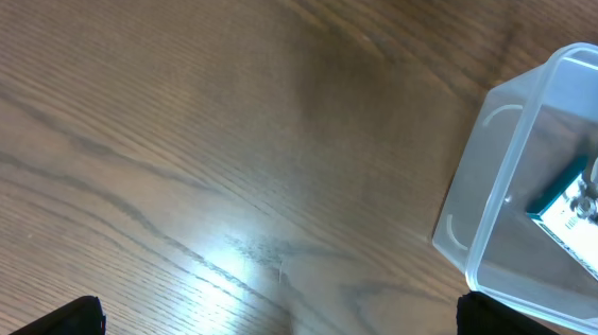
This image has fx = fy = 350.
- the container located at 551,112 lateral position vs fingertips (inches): 9.7 right
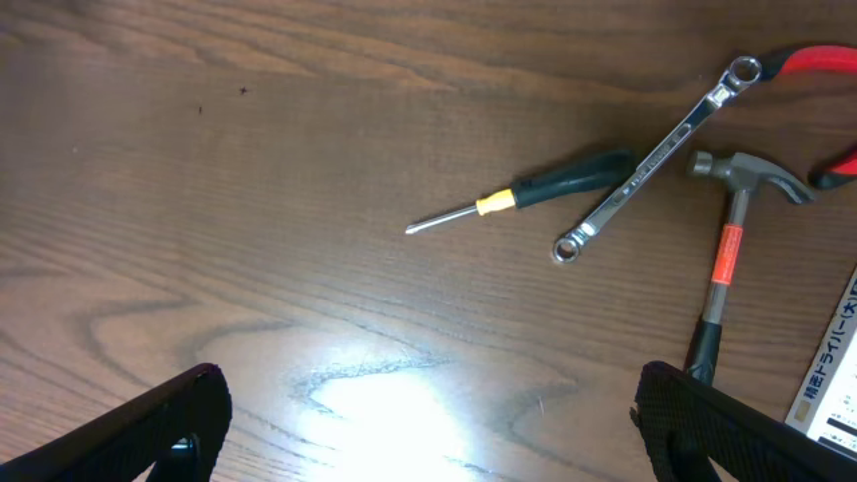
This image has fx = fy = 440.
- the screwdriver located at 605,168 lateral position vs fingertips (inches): 4.3 right
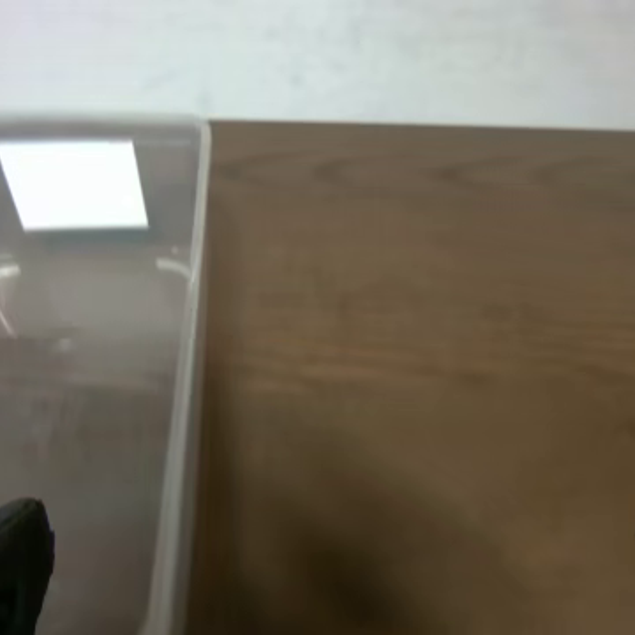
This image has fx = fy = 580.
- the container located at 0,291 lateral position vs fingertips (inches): 9.3 left
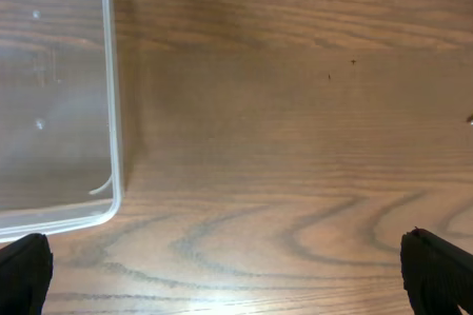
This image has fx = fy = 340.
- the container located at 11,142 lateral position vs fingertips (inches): 9.0 left
